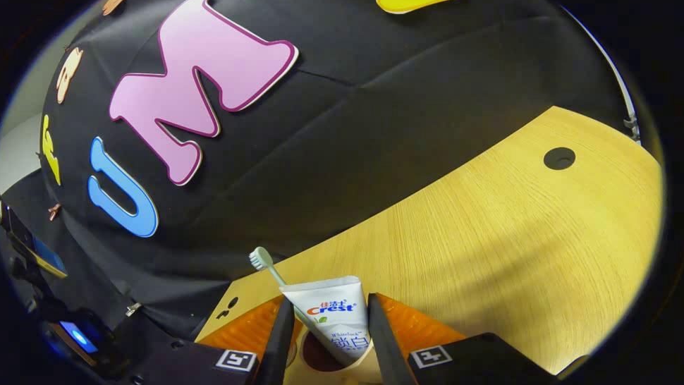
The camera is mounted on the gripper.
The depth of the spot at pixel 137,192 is 398 mm.
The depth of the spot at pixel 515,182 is 226 mm.
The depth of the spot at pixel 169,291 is 526 mm.
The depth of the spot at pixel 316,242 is 467 mm.
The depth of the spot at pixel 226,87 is 282 mm.
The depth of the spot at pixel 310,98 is 298 mm.
